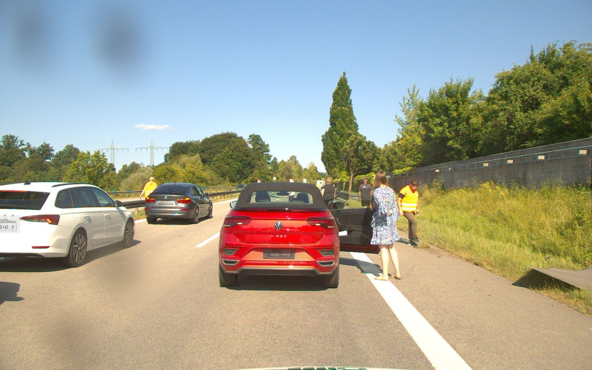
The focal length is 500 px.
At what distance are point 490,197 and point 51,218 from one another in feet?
52.4

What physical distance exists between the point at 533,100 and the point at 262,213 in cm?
1927

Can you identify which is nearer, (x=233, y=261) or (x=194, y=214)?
(x=233, y=261)

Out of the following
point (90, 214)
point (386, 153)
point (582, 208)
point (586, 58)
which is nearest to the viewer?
point (90, 214)

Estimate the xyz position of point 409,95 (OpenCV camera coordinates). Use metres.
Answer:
(9.53, -7.19, 43.55)

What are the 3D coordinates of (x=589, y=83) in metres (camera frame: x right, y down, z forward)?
(9.62, -3.13, 16.60)

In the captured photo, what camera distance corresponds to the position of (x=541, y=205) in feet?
48.3

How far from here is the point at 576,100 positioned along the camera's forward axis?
17.2 metres

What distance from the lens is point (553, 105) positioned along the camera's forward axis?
18.5 m

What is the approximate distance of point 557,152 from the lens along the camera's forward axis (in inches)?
658

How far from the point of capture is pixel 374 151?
5285 centimetres

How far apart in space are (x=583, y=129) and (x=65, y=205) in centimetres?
1653

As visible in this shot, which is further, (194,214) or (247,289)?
(194,214)

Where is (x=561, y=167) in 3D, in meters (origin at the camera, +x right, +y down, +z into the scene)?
(8.59, -0.46, 16.40)

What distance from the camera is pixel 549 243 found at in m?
12.0

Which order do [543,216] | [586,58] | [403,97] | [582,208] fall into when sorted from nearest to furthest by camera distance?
[582,208] < [543,216] < [586,58] < [403,97]

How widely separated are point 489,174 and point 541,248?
1067cm

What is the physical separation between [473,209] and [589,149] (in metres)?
6.03

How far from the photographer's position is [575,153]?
51.3 ft

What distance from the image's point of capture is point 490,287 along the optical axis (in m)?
7.57

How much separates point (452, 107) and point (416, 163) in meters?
10.2

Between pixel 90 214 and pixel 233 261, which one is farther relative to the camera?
pixel 90 214

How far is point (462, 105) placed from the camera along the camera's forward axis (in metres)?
29.5
